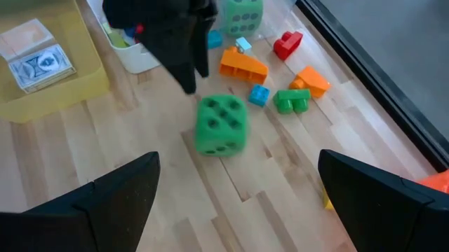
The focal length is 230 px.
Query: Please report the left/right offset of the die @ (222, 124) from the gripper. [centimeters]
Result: 1.3 centimeters to the left
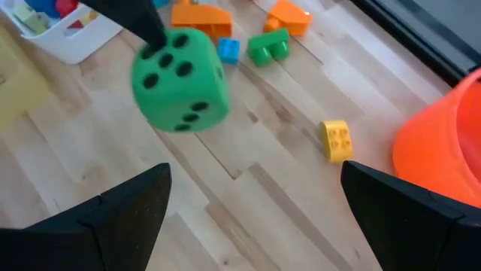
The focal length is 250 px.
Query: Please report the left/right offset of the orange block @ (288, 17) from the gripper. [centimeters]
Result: 6.6 centimeters to the right
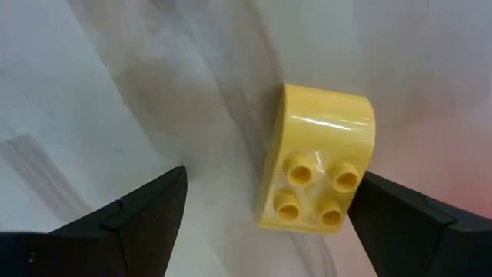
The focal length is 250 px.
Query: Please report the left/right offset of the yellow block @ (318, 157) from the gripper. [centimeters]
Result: 1.3 centimeters to the right
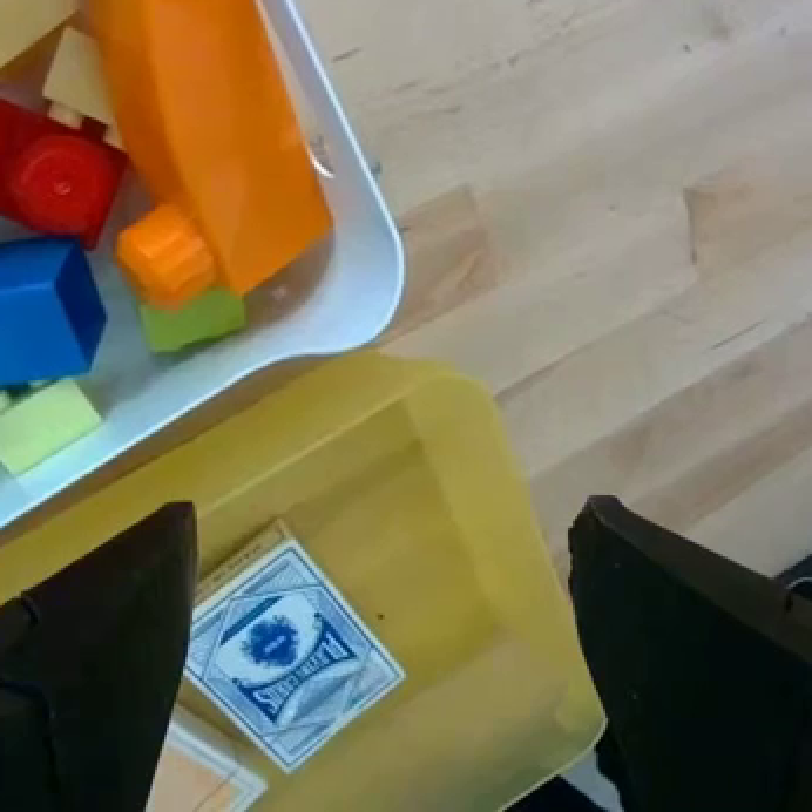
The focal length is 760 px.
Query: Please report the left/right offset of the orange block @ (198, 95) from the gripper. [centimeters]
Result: 3.8 centimeters to the left
